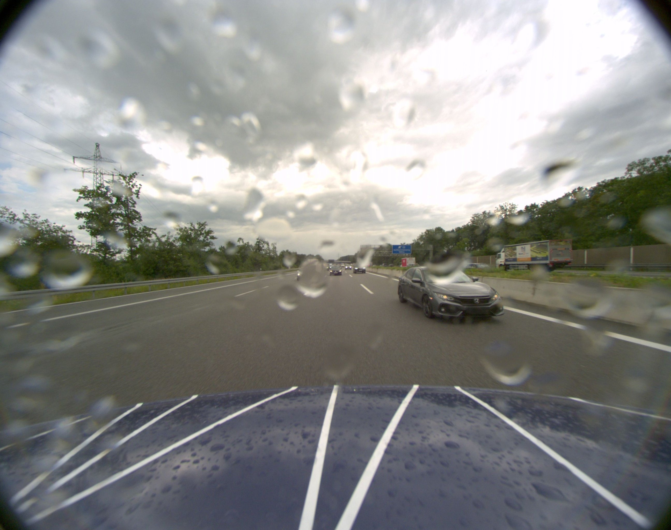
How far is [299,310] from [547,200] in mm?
78593

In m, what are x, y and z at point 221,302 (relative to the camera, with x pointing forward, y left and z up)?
(11.45, 5.61, -1.67)

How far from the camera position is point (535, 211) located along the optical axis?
5974cm

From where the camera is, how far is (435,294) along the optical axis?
333 inches

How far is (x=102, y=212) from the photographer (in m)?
23.1

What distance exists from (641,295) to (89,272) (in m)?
30.7

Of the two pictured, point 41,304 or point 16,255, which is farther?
point 16,255

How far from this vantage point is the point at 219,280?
29.0m

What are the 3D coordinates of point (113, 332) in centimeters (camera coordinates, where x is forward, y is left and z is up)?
(639, 605, -177)

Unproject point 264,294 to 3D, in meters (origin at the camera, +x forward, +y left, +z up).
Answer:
(13.70, 4.17, -1.58)

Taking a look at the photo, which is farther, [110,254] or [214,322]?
[110,254]

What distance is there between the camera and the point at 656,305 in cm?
492

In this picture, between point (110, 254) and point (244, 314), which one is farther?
point (110, 254)

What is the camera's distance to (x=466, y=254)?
75940mm

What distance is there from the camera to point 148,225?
2810 cm

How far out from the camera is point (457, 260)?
67574 millimetres

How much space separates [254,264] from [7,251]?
3255cm

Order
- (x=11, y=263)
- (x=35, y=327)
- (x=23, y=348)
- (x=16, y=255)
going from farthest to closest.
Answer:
(x=16, y=255)
(x=11, y=263)
(x=35, y=327)
(x=23, y=348)

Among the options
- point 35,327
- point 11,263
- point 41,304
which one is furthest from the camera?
point 11,263

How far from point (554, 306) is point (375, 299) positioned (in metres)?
6.23

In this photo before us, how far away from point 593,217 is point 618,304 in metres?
42.9

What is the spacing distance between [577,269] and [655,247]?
6.77 meters

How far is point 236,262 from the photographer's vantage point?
44.6 metres
